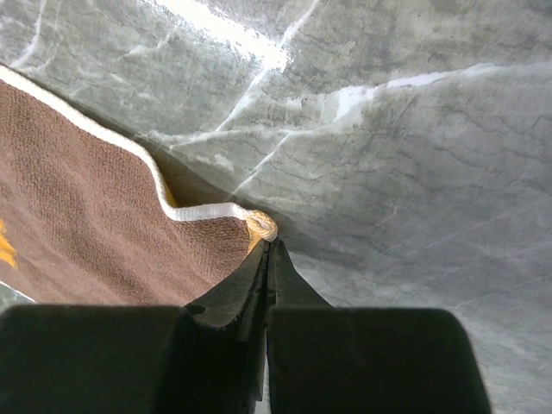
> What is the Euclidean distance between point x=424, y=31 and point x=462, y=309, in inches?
around 4.3 in
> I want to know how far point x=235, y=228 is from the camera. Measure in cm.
around 15.2 cm
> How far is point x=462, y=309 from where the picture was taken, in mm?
around 140 mm
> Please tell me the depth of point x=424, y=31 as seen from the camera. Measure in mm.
around 87 mm
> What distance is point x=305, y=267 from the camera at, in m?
around 0.158 m
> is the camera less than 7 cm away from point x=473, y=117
no
